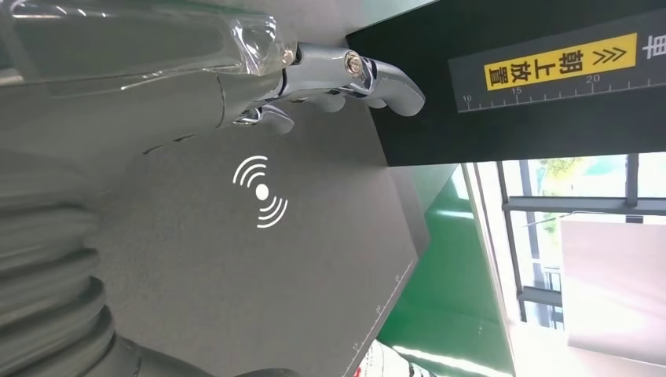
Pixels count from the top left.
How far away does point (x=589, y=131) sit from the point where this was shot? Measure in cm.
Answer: about 21 cm
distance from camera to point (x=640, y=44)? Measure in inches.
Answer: about 7 in
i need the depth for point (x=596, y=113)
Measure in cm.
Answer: about 20 cm
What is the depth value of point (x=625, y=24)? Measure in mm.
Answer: about 176 mm
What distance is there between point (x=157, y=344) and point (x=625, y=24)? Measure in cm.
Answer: about 28 cm
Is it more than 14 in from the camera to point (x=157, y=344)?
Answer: no
